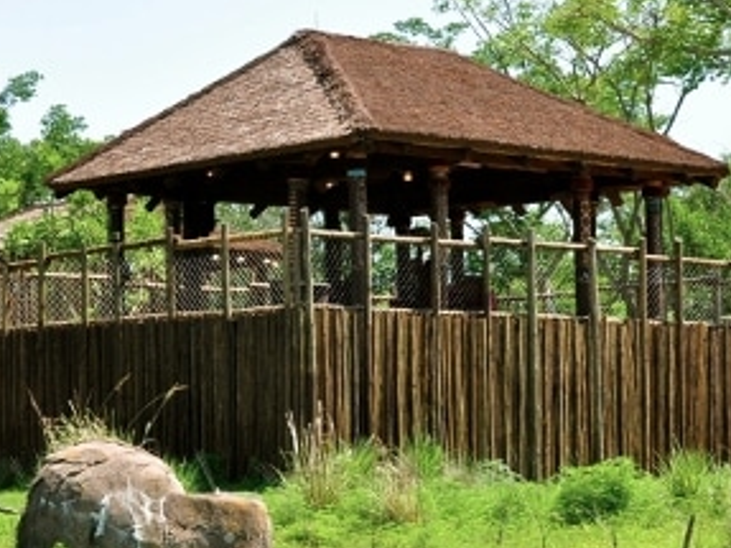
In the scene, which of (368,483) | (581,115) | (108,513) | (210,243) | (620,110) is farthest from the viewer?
(620,110)

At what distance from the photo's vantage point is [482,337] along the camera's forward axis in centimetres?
1808

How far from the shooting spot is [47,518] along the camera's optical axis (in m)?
12.2

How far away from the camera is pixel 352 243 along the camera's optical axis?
17.0 meters

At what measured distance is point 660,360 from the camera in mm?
20267

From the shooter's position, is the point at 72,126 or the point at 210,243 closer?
the point at 210,243

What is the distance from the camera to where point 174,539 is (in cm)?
1199

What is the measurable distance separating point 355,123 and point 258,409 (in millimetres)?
3366

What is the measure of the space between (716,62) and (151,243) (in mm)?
19699

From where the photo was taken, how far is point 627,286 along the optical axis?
794 inches

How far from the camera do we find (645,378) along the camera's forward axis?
2002 cm

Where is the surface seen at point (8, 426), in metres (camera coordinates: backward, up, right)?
(-20.20, -1.74, -4.05)

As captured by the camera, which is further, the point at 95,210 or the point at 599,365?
the point at 95,210

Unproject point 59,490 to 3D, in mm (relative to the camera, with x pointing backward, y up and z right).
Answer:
(-12177, -1482, -2091)

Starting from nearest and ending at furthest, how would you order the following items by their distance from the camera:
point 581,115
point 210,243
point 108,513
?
point 108,513 < point 210,243 < point 581,115

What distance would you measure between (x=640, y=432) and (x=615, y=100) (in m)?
21.5

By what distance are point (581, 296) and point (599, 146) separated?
8.90 ft

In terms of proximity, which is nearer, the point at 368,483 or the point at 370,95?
the point at 368,483

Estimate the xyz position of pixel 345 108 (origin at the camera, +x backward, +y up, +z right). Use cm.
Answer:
(-1938, 179, -22)

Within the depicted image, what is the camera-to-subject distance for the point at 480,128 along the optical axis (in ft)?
67.1

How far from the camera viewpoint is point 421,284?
18.1 m

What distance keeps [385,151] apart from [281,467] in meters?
3.98

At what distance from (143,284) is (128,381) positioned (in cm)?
105
